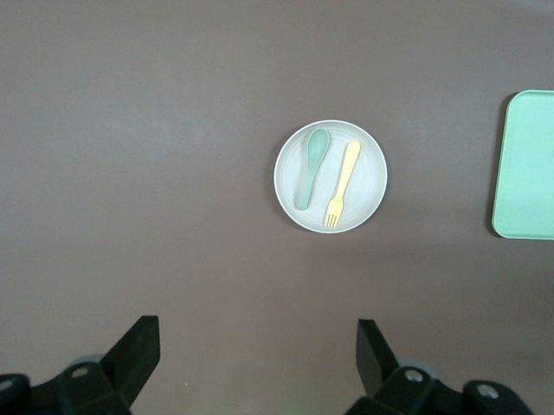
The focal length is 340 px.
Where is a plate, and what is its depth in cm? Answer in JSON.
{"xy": [369, 194], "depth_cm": 60.8}
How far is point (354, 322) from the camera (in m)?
0.65
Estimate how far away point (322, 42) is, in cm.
58.1
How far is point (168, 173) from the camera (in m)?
0.61
